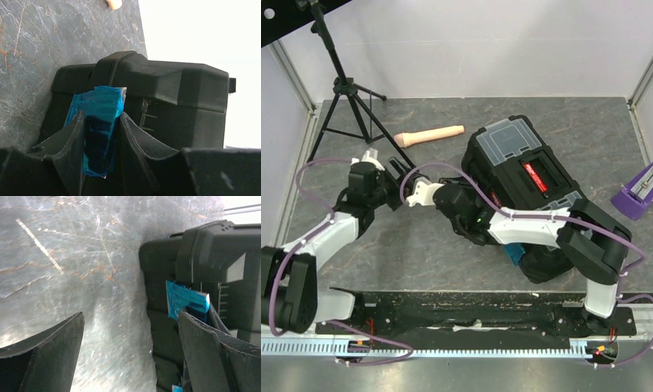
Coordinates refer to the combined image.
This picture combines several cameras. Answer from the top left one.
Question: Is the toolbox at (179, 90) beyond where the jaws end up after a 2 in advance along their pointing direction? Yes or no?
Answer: no

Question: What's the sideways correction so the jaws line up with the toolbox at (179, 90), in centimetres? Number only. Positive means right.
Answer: 6.7

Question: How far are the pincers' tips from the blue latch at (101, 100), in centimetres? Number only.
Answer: 1.4

